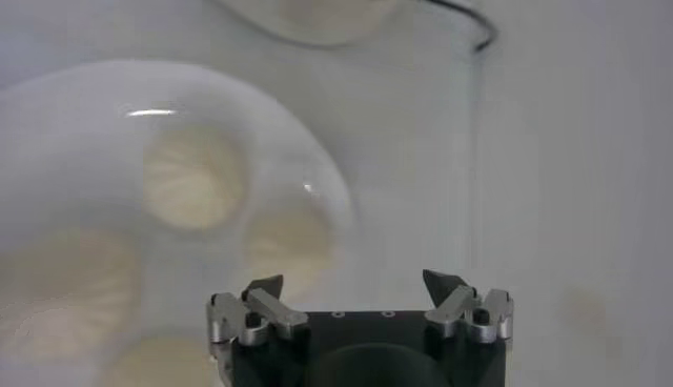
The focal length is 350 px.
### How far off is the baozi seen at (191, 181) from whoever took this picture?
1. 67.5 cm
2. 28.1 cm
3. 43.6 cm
2

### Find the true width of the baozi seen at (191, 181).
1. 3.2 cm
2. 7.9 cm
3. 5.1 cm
2

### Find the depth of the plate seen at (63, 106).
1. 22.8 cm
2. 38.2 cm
1

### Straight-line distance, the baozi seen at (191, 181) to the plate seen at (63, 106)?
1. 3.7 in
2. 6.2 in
1

